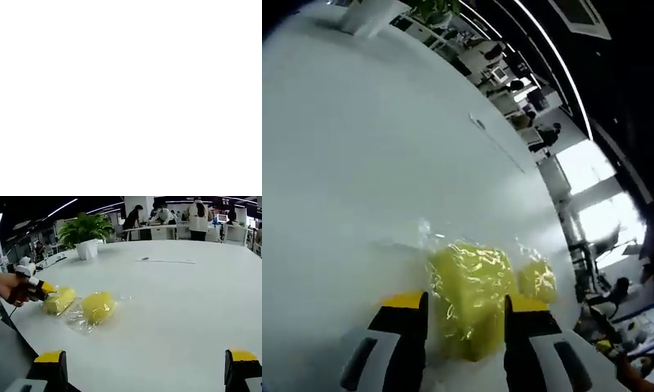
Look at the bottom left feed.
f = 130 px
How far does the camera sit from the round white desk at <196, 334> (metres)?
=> 0.217 m
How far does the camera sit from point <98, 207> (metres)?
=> 5.107 m
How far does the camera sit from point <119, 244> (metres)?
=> 1.263 m
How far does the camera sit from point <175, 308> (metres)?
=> 0.295 m
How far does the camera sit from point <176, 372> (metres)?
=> 0.164 m
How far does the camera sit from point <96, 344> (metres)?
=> 0.240 m
